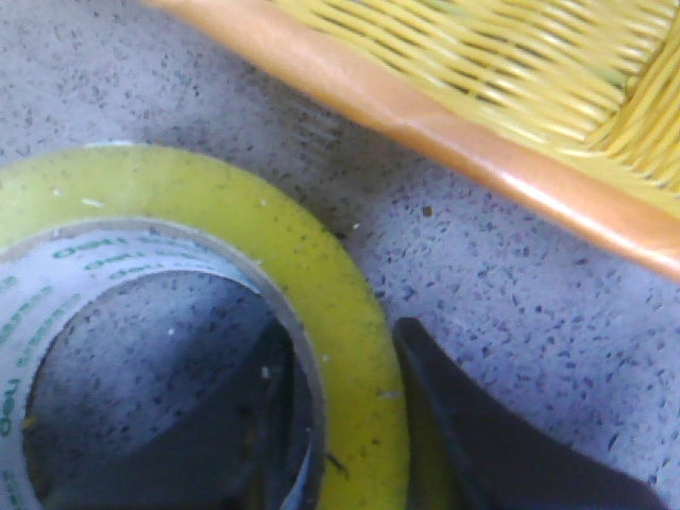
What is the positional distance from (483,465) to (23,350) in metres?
0.11

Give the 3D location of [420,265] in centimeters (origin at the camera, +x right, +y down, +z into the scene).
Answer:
(2.2, 0.9, 14.7)

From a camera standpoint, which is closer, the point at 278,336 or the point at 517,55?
the point at 278,336

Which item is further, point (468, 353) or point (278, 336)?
point (468, 353)

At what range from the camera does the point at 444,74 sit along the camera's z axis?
15.4 cm

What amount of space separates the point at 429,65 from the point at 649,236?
8.9 centimetres

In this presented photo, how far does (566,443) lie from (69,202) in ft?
0.42

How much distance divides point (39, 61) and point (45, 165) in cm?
8.6

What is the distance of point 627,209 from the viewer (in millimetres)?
86

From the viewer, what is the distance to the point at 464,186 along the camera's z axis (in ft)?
0.50

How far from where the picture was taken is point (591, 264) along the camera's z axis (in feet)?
0.49

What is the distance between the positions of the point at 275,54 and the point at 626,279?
0.378 ft

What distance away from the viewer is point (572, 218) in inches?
3.38

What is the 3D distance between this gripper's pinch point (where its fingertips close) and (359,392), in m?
0.03

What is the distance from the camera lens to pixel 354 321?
0.10 metres

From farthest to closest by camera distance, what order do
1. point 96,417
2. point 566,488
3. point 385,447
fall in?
point 96,417
point 385,447
point 566,488

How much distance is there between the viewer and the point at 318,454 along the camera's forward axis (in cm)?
8.9

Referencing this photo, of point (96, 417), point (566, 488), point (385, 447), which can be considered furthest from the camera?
point (96, 417)

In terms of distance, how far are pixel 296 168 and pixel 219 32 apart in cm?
6.3

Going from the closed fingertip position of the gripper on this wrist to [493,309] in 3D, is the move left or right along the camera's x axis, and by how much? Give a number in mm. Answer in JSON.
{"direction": "right", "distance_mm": 42}

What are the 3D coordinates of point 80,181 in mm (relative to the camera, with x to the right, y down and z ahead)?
(-47, -10, 96)

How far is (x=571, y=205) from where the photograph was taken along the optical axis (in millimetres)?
86

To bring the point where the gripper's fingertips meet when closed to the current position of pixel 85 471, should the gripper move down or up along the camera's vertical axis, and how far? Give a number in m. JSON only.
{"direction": "down", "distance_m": 0.027}

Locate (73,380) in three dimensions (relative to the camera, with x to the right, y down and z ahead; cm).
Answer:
(-7.0, 3.8, 13.8)

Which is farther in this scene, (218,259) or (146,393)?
(146,393)

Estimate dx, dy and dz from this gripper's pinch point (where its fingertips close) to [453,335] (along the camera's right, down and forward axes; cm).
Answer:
(3.1, -0.6, 2.6)

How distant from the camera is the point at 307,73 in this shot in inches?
3.60
